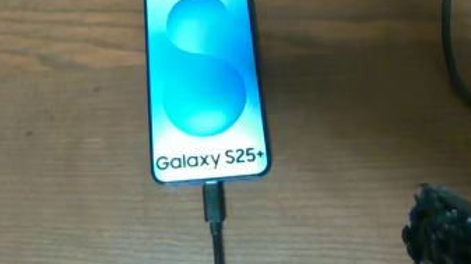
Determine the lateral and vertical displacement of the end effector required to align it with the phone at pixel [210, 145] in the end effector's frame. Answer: It's 2.2 centimetres right and 8.9 centimetres down in the gripper's frame.
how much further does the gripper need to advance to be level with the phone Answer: The phone: 16.9 centimetres.
